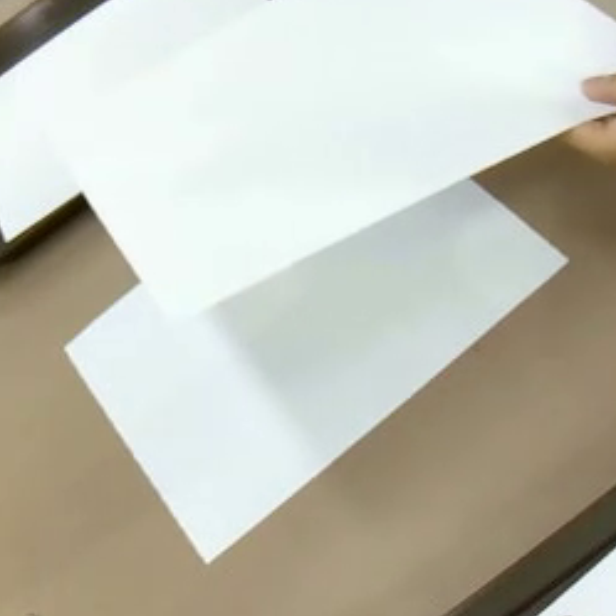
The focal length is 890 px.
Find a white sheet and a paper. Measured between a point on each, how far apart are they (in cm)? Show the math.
White sheet: at (90, 48), depth ≈ 77.3 cm
Paper: at (233, 402), depth ≈ 57.8 cm
Offset in the image plane ≈ 35.8 cm
Depth offset = 77.3 − 57.8 = 19.5 cm
Distance = √(offset in the image plane² + depth offset²) = √(35.8² + 19.5²) = 40.8 cm
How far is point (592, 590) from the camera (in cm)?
45.3
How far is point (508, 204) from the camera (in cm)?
57.4
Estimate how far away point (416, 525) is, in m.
0.506
